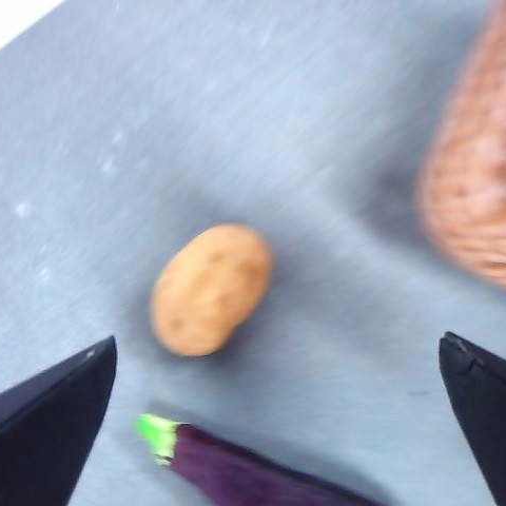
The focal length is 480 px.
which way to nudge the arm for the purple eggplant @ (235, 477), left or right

left

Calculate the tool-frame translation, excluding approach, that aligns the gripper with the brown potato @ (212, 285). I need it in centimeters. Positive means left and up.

4.2, -5.1

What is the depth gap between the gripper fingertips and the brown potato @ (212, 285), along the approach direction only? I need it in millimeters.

158

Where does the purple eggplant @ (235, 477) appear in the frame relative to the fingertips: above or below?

below

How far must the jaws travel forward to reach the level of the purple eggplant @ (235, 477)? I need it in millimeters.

95

